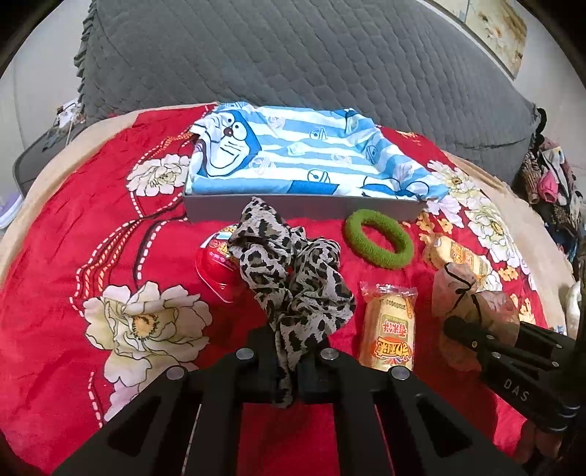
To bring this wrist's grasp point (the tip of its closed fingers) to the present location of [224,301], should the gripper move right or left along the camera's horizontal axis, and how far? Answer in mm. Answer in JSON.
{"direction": "left", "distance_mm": 52}

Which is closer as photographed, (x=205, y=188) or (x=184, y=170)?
(x=205, y=188)

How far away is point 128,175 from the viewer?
0.233m

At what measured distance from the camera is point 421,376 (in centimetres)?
14.8

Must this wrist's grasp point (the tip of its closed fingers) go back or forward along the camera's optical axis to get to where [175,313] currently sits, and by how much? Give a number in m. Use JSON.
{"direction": "forward", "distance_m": 0.029}

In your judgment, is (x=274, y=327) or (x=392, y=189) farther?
(x=392, y=189)

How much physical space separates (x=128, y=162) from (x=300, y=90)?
492mm

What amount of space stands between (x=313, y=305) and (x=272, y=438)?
0.107m

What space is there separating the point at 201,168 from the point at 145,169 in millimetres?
89

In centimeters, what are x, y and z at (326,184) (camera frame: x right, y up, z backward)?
(3.9, 7.1, -23.2)

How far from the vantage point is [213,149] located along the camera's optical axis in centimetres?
27.7

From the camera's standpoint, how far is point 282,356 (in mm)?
79

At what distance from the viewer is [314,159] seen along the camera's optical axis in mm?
335

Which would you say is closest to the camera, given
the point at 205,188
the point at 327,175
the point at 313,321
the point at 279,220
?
the point at 313,321

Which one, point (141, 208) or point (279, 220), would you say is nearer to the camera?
point (279, 220)

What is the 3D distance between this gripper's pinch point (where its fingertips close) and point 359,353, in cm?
7.3

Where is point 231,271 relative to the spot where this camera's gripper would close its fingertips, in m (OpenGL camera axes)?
(-0.046, 0.019, -0.042)

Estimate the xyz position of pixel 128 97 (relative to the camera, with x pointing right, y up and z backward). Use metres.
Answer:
(-0.464, 0.442, -0.411)

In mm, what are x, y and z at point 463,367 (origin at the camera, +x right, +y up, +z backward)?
(143, -96, -127)

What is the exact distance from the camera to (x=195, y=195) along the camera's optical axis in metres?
0.201

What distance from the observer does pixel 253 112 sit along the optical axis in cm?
34.1

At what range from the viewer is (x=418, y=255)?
0.237 metres

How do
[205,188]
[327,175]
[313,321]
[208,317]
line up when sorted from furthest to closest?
[327,175] → [205,188] → [208,317] → [313,321]

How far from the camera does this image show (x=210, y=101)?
496 millimetres

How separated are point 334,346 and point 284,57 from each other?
2.160ft

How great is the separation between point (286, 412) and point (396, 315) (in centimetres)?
10.9

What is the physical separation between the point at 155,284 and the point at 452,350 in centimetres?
25.8
